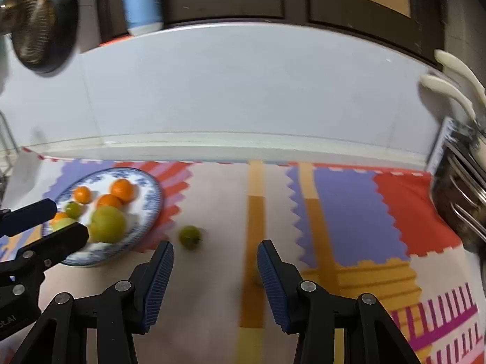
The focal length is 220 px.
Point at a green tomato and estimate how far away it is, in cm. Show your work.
Location: (189, 236)
Edges: (179, 231), (199, 242)
Size in pixels = sqrt((199 - 179)^2 + (242 - 231)^2) = 23 px
Physical size ≈ 2.7 cm
Depth = focal length * physical size / size in pixels = 220 * 2.7 / 23 = 25.8 cm
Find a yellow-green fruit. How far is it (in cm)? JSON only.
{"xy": [108, 227], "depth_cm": 23.8}
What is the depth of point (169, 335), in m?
0.173
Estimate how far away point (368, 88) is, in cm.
25.9
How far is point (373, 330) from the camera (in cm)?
4.4
